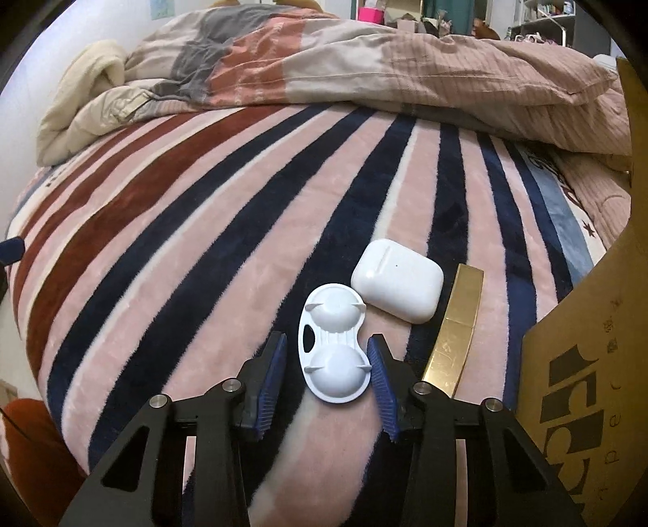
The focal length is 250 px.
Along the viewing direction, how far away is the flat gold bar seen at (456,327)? 4.5 in
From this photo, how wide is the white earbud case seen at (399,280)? 2.0 in
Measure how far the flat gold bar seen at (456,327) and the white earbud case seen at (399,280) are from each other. 1.6 in
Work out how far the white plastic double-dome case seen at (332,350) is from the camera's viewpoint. 4.3 in
